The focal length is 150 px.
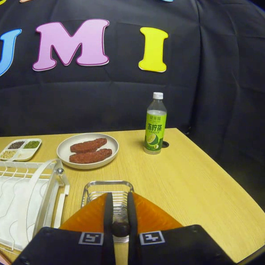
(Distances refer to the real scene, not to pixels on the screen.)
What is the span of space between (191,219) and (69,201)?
258mm

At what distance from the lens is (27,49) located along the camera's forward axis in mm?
424

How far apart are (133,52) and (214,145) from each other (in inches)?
29.59

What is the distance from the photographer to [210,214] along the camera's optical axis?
0.229m

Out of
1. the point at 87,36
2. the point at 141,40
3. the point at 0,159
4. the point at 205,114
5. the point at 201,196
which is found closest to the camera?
the point at 201,196

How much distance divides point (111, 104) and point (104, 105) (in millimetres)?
36

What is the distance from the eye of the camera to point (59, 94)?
573 mm

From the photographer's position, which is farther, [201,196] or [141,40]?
[141,40]

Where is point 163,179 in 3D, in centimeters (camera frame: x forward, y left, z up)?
(35.1, -8.2, -13.7)

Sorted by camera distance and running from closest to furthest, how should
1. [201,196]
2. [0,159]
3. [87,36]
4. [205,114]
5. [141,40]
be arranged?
1. [201,196]
2. [0,159]
3. [87,36]
4. [141,40]
5. [205,114]

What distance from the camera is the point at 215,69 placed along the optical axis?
669mm

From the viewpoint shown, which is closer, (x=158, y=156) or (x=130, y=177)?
(x=130, y=177)

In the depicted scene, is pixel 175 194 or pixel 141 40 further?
pixel 141 40

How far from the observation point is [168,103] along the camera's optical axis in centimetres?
76.6

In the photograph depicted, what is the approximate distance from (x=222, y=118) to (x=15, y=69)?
1.106 metres

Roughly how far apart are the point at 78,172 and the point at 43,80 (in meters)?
0.489

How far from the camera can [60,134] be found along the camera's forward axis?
0.587 metres

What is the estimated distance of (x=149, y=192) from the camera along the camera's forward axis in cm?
30.5

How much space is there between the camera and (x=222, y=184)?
1.039ft

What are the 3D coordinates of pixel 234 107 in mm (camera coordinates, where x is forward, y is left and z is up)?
(632, -554, 156)

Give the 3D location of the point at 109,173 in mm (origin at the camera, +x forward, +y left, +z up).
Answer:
(365, 60, -124)

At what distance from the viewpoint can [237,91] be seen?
59.0 cm

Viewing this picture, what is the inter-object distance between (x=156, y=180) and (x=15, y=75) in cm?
74.9
